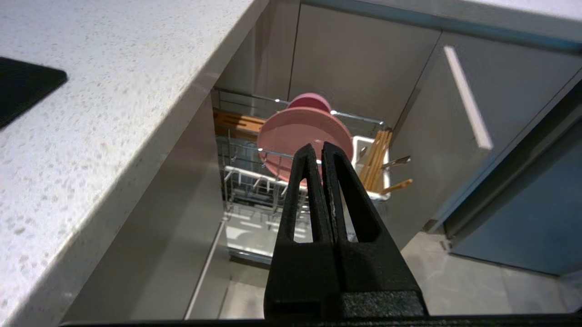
the spot at (x=114, y=214) camera depth: 21 centimetres
the spot at (x=556, y=305) observed depth: 102 centimetres
3D dist the spot at (x=497, y=27) to the spot at (x=556, y=305): 102 centimetres
